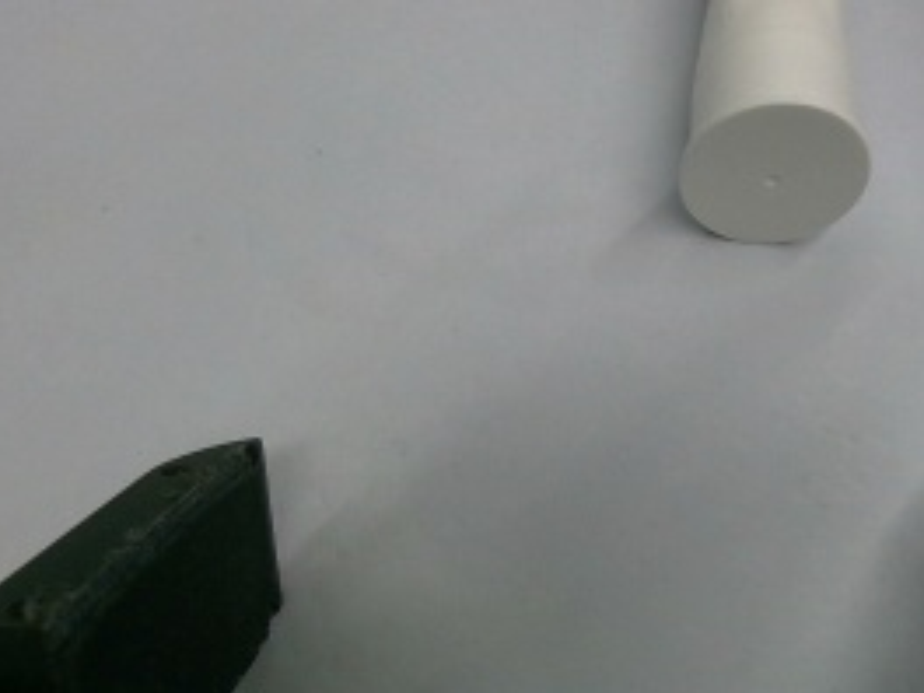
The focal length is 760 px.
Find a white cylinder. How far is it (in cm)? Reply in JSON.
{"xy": [775, 173], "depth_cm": 11.0}
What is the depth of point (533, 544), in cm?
10.3
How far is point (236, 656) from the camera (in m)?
0.08
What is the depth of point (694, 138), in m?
0.11
